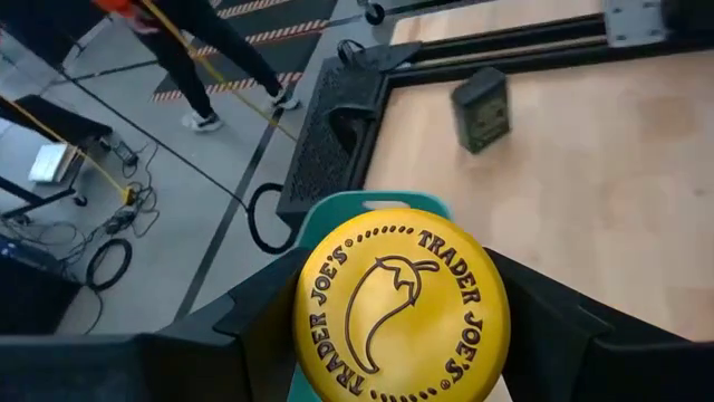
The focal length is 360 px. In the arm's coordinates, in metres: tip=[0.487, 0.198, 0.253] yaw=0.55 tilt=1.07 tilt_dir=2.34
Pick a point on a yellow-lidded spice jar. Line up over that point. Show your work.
Yellow-lidded spice jar: pixel (403, 315)
Where the gripper would land: (393, 267)
Gap right in the picture: about 0.008 m
Gap up in the picture: about -0.026 m
Picture right, in the arm's axes = (cos(yaw), sin(yaw)) = (cos(0.55), sin(0.55)) = (0.853, 0.523)
Picture up, in the arm's axes = (-sin(yaw), cos(yaw)) = (-0.523, 0.853)
Move = gap right * picture right + gap up * picture up = 0.008 * (0.853, 0.523) + (-0.026) * (-0.523, 0.853) = (0.020, -0.018) m
Target = tip + move = (0.487, 0.198) + (0.020, -0.018) = (0.507, 0.180) m
Length of the move = sqrt(0.020^2 + (-0.018)^2) = 0.027 m
Lined up before moving (within 0.02 m)? 0.027 >= 0.02, so no
